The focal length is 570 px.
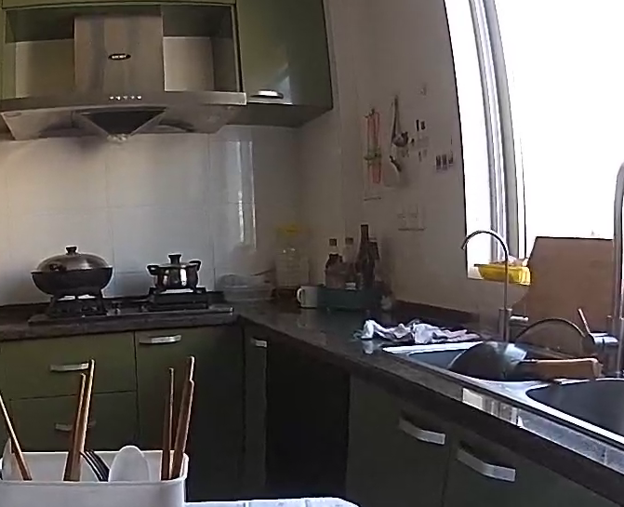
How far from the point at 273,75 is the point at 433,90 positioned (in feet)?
2.44

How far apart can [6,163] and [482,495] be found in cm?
231.1

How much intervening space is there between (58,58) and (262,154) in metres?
1.06

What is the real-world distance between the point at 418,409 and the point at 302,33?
1.88m

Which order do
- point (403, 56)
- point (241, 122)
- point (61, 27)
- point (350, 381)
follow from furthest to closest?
point (241, 122)
point (61, 27)
point (403, 56)
point (350, 381)

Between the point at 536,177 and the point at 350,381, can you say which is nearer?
the point at 350,381

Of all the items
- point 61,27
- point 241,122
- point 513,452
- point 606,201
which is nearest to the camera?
point 513,452

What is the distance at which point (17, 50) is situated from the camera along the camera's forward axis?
2.27m

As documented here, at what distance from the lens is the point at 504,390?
91.3cm

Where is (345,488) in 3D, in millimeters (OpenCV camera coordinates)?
(93, 541, 1266)

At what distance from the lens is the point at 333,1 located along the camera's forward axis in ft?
7.86

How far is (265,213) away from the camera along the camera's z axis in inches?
107.47

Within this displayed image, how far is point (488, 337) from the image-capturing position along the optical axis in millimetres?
1487

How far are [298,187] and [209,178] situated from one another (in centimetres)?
43.4

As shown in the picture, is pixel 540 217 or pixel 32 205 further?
pixel 32 205

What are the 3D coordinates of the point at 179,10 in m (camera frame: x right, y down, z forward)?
(-0.494, -1.057, 2.260)

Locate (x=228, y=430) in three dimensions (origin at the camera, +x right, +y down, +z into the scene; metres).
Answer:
(-0.309, 0.664, 2.073)

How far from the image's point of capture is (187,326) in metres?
2.01

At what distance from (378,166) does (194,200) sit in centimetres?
87.8

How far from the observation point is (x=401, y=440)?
103.2 centimetres

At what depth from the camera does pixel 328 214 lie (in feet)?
8.29

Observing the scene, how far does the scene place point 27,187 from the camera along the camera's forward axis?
230.5cm

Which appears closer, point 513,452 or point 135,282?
point 513,452
